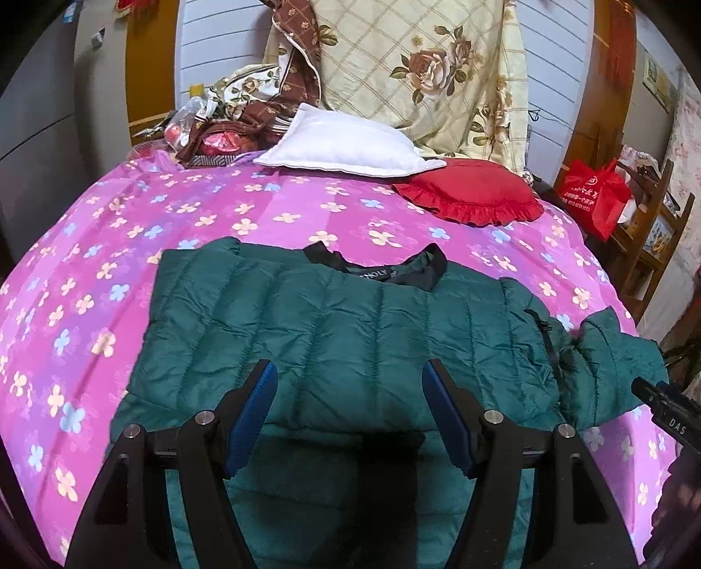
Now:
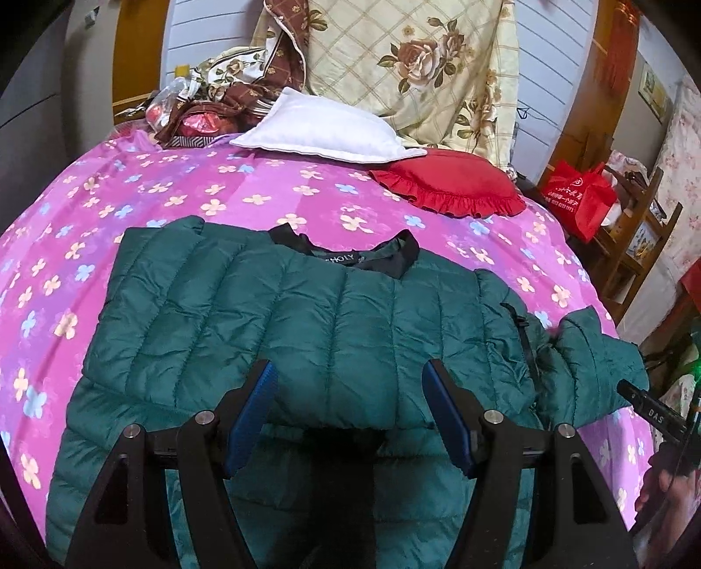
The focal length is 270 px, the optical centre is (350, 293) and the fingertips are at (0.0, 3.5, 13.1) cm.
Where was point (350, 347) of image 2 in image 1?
[392, 357]
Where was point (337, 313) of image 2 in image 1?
[377, 327]
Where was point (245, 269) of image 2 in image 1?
[288, 288]
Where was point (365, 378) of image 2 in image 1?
[407, 385]
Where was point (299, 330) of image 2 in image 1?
[344, 343]
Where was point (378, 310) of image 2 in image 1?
[414, 322]
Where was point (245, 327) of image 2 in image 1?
[293, 343]
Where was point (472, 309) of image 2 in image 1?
[499, 316]
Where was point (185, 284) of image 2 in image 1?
[231, 304]
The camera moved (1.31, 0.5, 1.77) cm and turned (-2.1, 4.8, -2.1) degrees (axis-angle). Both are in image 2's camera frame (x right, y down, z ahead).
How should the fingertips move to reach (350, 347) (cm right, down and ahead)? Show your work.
Match in image 1: (392, 357)
Lens distortion: small
Without the rotation = (392, 357) rotated by (2.1, -4.8, 2.1) degrees = (367, 347)
Disparity in x = 367 - 350 = 17 px
Pixels from centre = 367 - 350 = 17 px
Depth = (focal length * move right - pixels from centre * move ahead) / disparity = (270 * 1.31 - 17 * 1.77) / 17 = (353.7 - 30.09) / 17 = 323.61 / 17 = 19.0 cm
Right of the camera = (x - centre x) * depth / focal length = (350 - 350) * 19.0 / 270 = 0.0 cm
Down from the camera = (y - centre y) * depth / focal length = (347 - 293) * 19.0 / 270 = 3.8 cm
Offset = (right, down, depth) - fingertips = (0.0, 3.8, 19.0) - (0.0, 3.5, 13.1) = (0.0, 0.3, 5.9) cm
Between the fingers? no
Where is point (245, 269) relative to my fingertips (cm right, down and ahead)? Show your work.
Match in image 1: (288, 288)
Lens distortion: too large to triangulate
Estimated depth ~ 21.5 cm
Right of the camera ~ -8.9 cm
Down from the camera ~ -2.0 cm
Offset = (right, down, depth) - fingertips = (-8.9, -2.0, 21.5) - (0.0, 3.5, 13.1) = (-8.9, -5.5, 8.4) cm
Between the fingers? no
